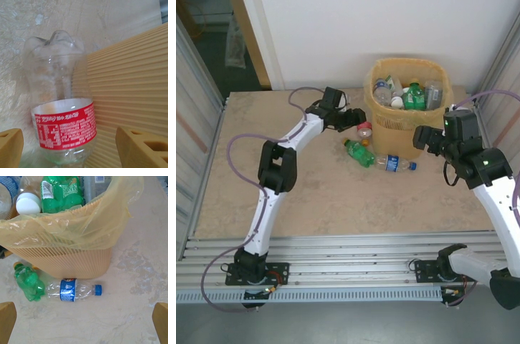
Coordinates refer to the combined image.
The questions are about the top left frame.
How far ahead, along the approach direction, is the bottle at (61, 115) from the gripper fingers? (Unit: inches) Answer: About 0.7 inches, forward only.
Determine the left-right offset of the bottle at (61, 115) from the fingertips. (Unit: inches) Answer: It comes to 0.2 inches to the left.
